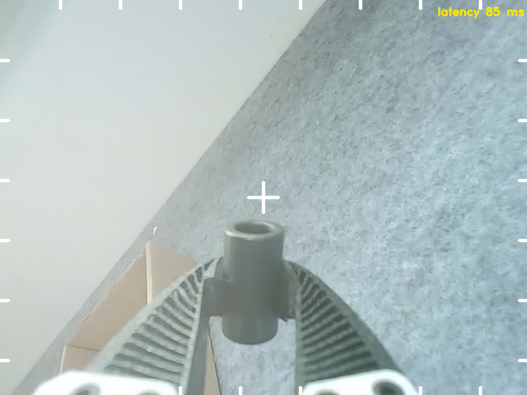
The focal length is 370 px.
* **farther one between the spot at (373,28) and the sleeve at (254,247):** The spot at (373,28)
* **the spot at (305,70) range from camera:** 37 cm
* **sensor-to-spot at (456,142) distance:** 21 cm
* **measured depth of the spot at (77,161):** 42 cm
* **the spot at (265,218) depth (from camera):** 31 cm
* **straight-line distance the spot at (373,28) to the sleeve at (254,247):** 27 cm
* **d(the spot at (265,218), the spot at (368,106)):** 12 cm
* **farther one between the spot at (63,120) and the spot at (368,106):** The spot at (63,120)
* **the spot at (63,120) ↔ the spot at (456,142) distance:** 37 cm
